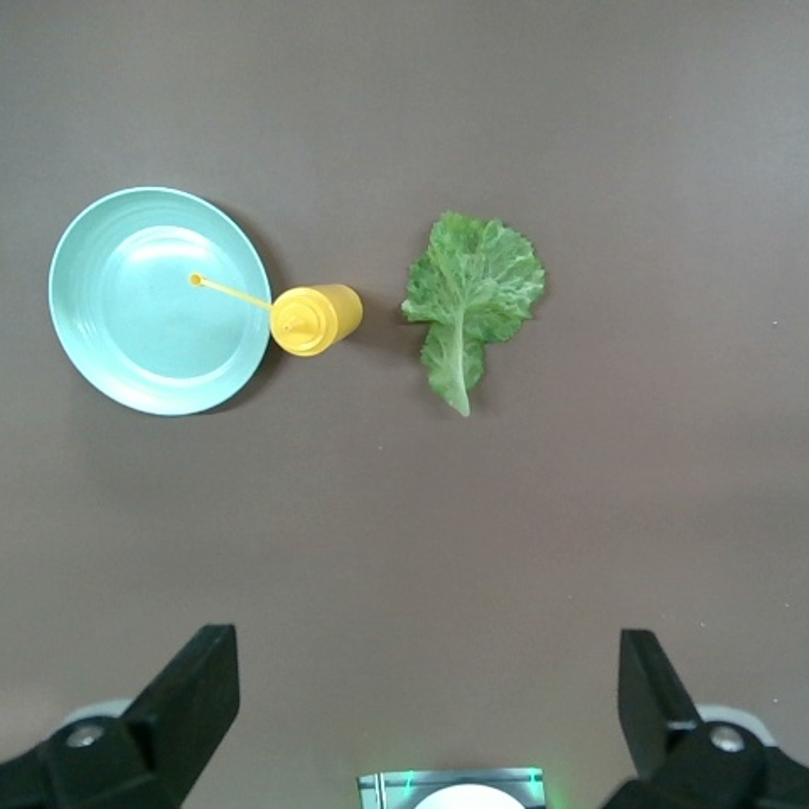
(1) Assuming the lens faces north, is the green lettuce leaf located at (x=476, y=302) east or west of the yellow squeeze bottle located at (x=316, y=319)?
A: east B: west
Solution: A
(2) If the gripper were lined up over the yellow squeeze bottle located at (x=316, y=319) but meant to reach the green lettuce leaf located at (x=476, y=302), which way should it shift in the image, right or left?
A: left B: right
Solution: B
